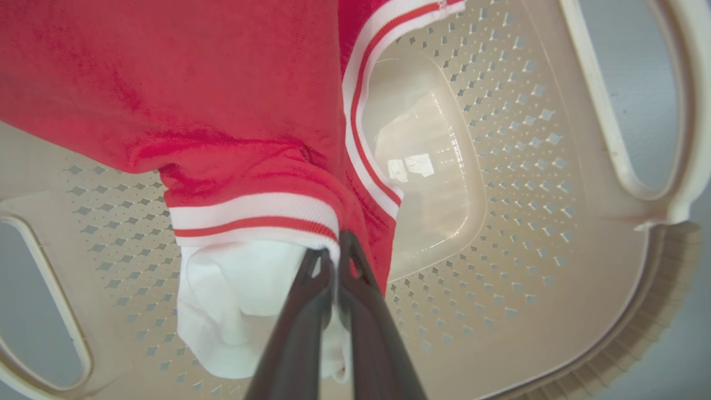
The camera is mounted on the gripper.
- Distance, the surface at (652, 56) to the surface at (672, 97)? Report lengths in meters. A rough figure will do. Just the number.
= 0.04
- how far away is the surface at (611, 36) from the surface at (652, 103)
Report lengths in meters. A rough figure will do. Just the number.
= 0.07
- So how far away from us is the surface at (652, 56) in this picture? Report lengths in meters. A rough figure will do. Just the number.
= 0.24
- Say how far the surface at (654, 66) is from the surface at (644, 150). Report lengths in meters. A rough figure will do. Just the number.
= 0.07
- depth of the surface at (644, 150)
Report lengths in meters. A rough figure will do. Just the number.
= 0.26
